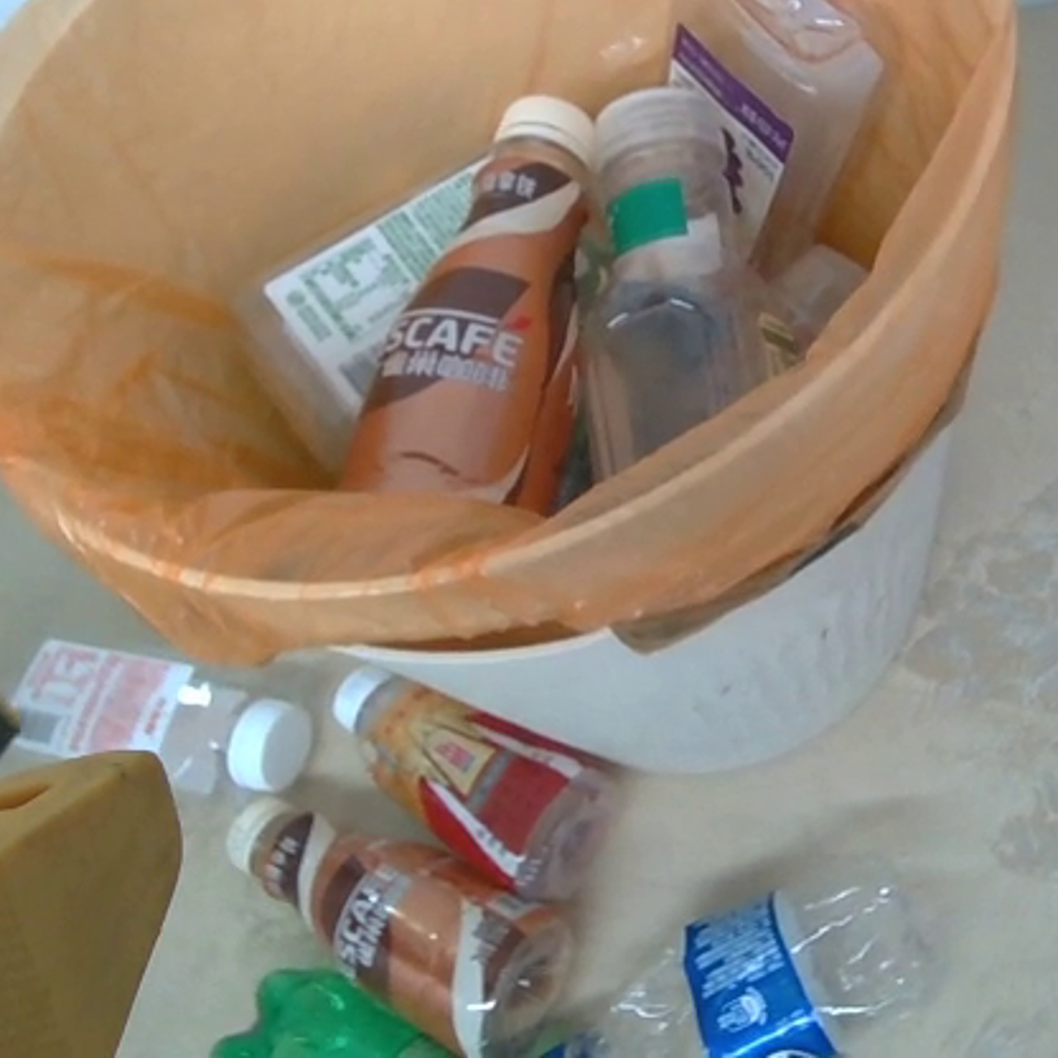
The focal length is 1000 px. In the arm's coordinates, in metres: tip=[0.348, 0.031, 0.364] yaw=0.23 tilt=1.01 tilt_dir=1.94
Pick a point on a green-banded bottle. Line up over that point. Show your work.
Green-banded bottle: at (659, 296)
Going straight down, the gripper lands at: (863, 961)
Gap right in the image: about -0.032 m
Gap up in the image: about 0.161 m
Image right, in the arm's axes = (cos(yaw), sin(yaw)) = (cos(0.23), sin(0.23)) = (0.974, 0.228)
Image up, in the arm's axes = (-sin(yaw), cos(yaw)) = (-0.228, 0.974)
Move = gap right * image right + gap up * image up = -0.032 * (0.974, 0.228) + 0.161 * (-0.228, 0.974) = (-0.068, 0.150) m
New position = tip + move = (0.348, 0.031) + (-0.068, 0.150) = (0.280, 0.181) m
Distance to move = sqrt((-0.068)^2 + 0.150^2) = 0.165 m
Lined up before moving (within 0.02 m)? 0.165 >= 0.02, so no
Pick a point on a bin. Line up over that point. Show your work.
Bin: at (799, 626)
Going straight down, the gripper lands at: (863, 961)
Gap right in the image: about -0.003 m
Gap up in the image: about 0.076 m
Image right, in the arm's axes = (cos(yaw), sin(yaw)) = (cos(0.23), sin(0.23)) = (0.974, 0.228)
Image up, in the arm's axes = (-sin(yaw), cos(yaw)) = (-0.228, 0.974)
Move = gap right * image right + gap up * image up = -0.003 * (0.974, 0.228) + 0.076 * (-0.228, 0.974) = (-0.020, 0.073) m
New position = tip + move = (0.348, 0.031) + (-0.020, 0.073) = (0.328, 0.104) m
Distance to move = sqrt((-0.020)^2 + 0.073^2) = 0.076 m
Lined up before moving (within 0.02 m)? 0.076 >= 0.02, so no
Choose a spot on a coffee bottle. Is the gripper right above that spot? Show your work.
Coffee bottle: at (469, 334)
Going straight down, the gripper lands at: (863, 961)
Gap right in the image: about -0.078 m
Gap up in the image: about 0.140 m
Image right, in the arm's axes = (cos(yaw), sin(yaw)) = (cos(0.23), sin(0.23)) = (0.974, 0.228)
Image up, in the arm's axes = (-sin(yaw), cos(yaw)) = (-0.228, 0.974)
Move = gap right * image right + gap up * image up = -0.078 * (0.974, 0.228) + 0.140 * (-0.228, 0.974) = (-0.108, 0.119) m
New position = tip + move = (0.348, 0.031) + (-0.108, 0.119) = (0.240, 0.150) m
Distance to move = sqrt((-0.108)^2 + 0.119^2) = 0.161 m
Lined up (within 0.02 m)? 0.161 >= 0.02, so no
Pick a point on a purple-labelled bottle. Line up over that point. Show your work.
Purple-labelled bottle: at (761, 67)
Going straight down, the gripper lands at: (863, 961)
Gap right in the image: about 0.003 m
Gap up in the image: about 0.223 m
Image right, in the arm's axes = (cos(yaw), sin(yaw)) = (cos(0.23), sin(0.23)) = (0.974, 0.228)
Image up, in the arm's axes = (-sin(yaw), cos(yaw)) = (-0.228, 0.974)
Move = gap right * image right + gap up * image up = 0.003 * (0.974, 0.228) + 0.223 * (-0.228, 0.974) = (-0.048, 0.218) m
New position = tip + move = (0.348, 0.031) + (-0.048, 0.218) = (0.300, 0.249) m
Distance to move = sqrt((-0.048)^2 + 0.218^2) = 0.223 m
Lined up before moving (within 0.02 m)? 0.223 >= 0.02, so no
